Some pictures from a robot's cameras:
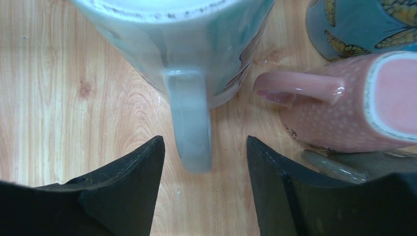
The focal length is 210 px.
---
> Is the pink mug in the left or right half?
Right.
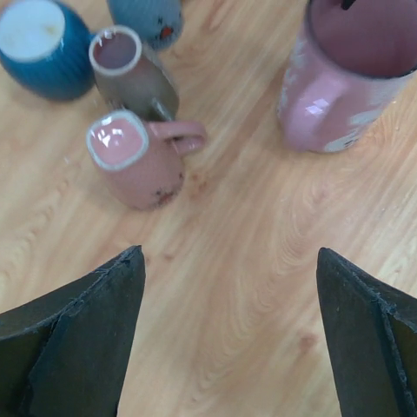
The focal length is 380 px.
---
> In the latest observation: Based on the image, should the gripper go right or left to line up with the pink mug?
Right.
